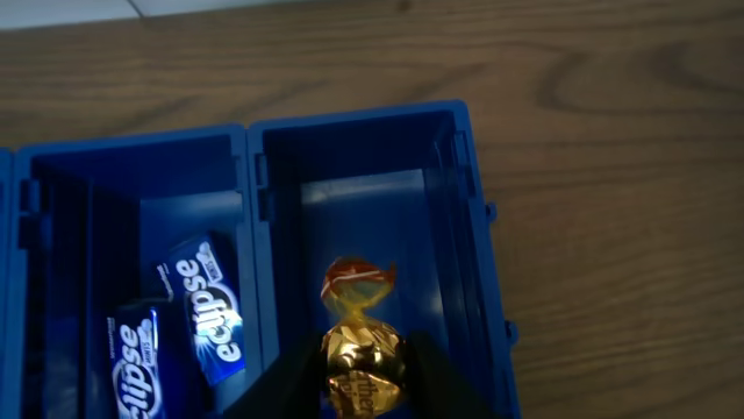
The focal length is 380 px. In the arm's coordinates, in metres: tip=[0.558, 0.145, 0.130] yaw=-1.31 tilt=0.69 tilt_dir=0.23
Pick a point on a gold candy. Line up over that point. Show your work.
Gold candy: at (363, 348)
Where the gripper would land: (371, 330)
Error right in the picture ≈ -0.001 m
Error up in the picture ≈ -0.002 m
Picture right, in the arm's axes = (cos(yaw), sin(yaw)) = (cos(-1.31), sin(-1.31)) = (0.258, -0.966)
Picture up, in the arm's axes = (-sin(yaw), cos(yaw)) = (0.966, 0.258)
Move = error right * picture right + error up * picture up = -0.001 * (0.258, -0.966) + (-0.002) * (0.966, 0.258) = (-0.002, 0.000) m
New position = tip + move = (0.558, 0.145) + (-0.002, 0.000) = (0.556, 0.145) m
Distance to move = sqrt((-0.002)^2 + 0.000^2) = 0.002 m
Lined up already (within 0.02 m)? 0.002 < 0.02, so yes
